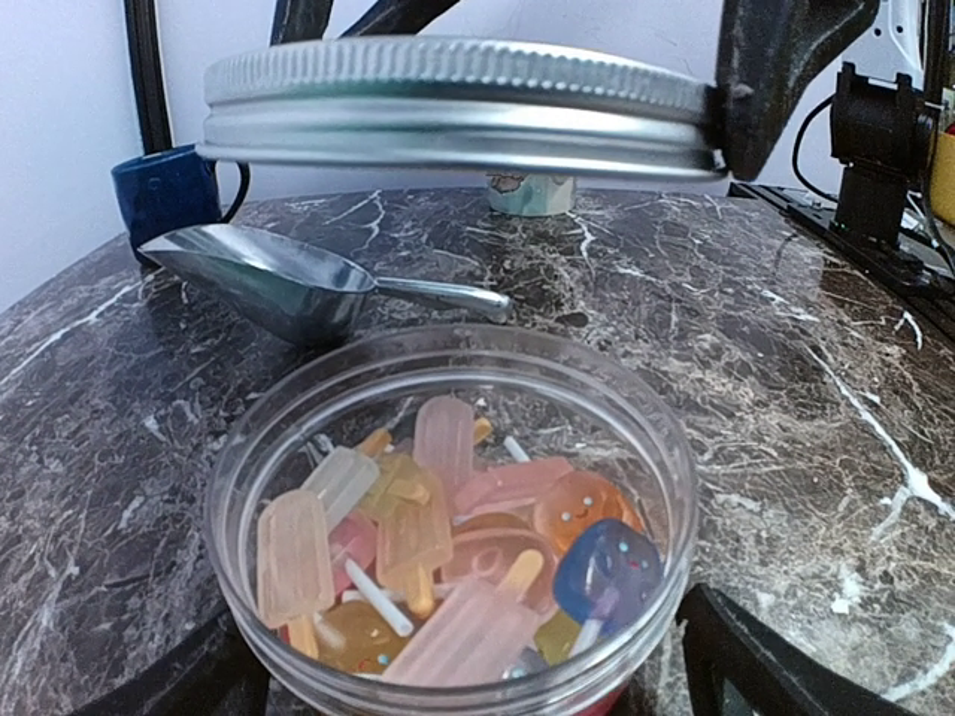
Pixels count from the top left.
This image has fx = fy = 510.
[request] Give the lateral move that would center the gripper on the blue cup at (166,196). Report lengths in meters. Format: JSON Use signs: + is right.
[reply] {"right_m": -0.235}
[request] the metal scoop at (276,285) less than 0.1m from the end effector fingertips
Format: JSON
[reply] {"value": false}
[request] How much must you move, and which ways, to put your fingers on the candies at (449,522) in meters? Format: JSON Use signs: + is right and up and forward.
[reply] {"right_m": -0.006, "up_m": 0.020, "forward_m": 0.011}
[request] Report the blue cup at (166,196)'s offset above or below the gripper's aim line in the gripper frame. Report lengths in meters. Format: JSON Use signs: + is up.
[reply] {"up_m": 0.067}
